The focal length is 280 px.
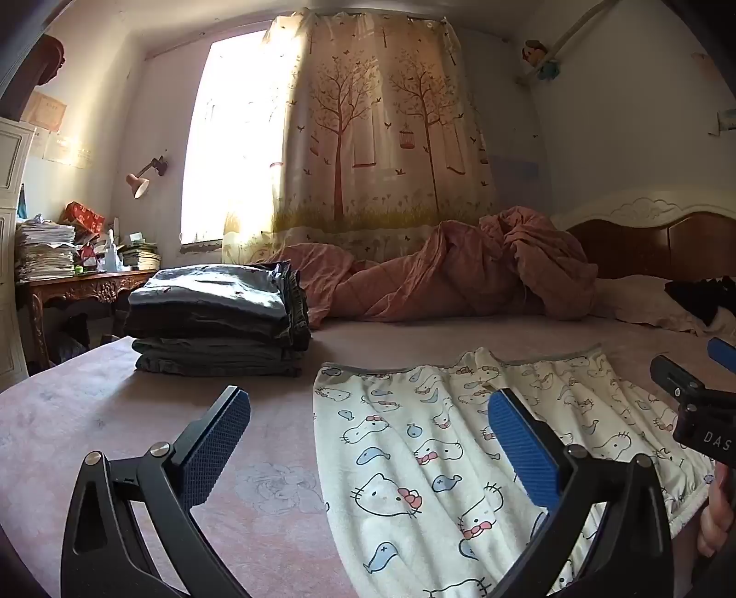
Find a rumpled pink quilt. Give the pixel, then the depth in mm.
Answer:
(460,276), 776 mm

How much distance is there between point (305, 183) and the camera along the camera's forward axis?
1.230 m

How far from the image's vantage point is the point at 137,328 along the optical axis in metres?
0.371

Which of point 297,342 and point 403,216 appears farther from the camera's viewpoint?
point 403,216

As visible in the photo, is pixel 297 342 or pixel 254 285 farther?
pixel 254 285

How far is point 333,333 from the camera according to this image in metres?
0.702

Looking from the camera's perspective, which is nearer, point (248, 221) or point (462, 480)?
point (462, 480)

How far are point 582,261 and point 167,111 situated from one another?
7.566 ft

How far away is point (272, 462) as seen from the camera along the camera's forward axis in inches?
8.62

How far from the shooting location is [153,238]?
1.292 meters

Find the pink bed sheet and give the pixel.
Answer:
[138,437]

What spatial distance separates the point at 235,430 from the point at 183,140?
73.37 inches

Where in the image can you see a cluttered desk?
(83,276)

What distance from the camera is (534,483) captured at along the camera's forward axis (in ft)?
0.202

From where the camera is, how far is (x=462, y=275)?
0.772m

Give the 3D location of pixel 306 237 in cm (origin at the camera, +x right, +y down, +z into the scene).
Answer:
(-27.5, -31.5, 124.7)

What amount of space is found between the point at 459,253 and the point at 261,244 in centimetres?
98.0

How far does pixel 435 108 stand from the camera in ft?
4.150

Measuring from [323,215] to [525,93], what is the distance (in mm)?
1663

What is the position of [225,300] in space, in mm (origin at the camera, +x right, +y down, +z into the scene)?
(-231, -10, 420)
